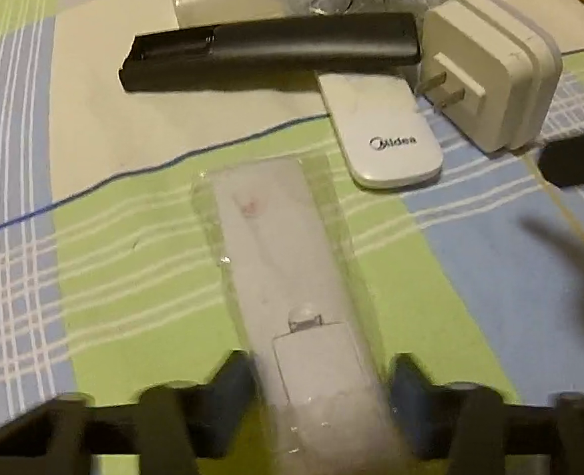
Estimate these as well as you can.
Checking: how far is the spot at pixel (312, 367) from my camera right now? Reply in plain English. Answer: In this image, the depth of the spot at pixel (312, 367) is roughly 146 millimetres.
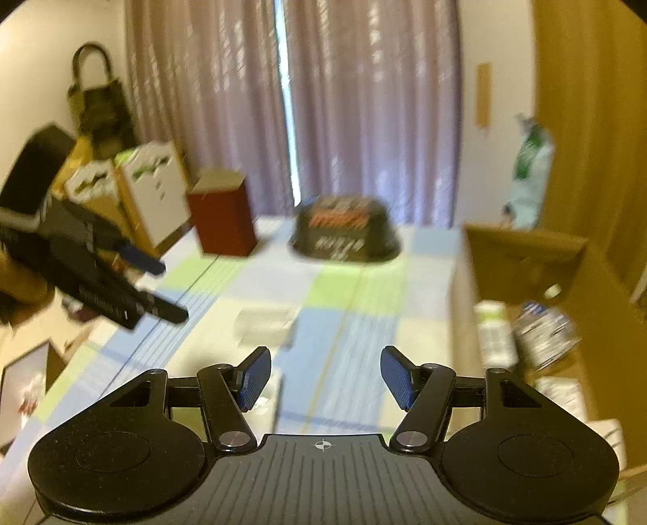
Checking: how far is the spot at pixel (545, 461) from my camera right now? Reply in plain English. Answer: In this image, the depth of the spot at pixel (545, 461) is roughly 38 millimetres.
